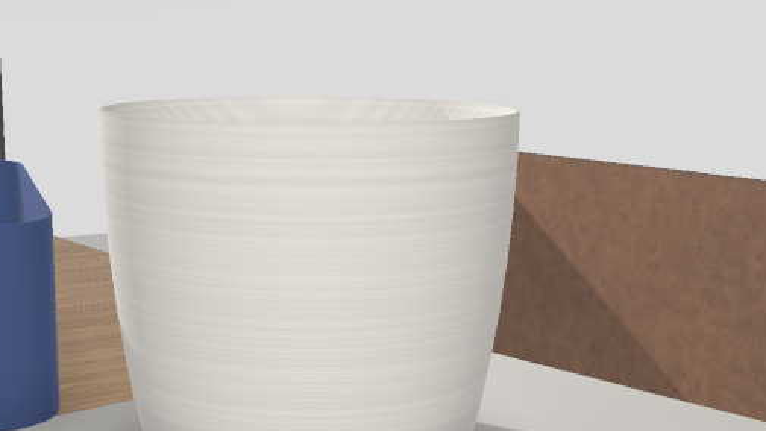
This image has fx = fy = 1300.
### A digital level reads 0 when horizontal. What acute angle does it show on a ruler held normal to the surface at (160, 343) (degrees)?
about 8 degrees

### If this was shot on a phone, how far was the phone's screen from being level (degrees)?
about 82 degrees

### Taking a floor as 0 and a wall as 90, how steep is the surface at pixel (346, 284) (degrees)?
about 86 degrees

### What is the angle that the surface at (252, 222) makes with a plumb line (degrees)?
about 3 degrees

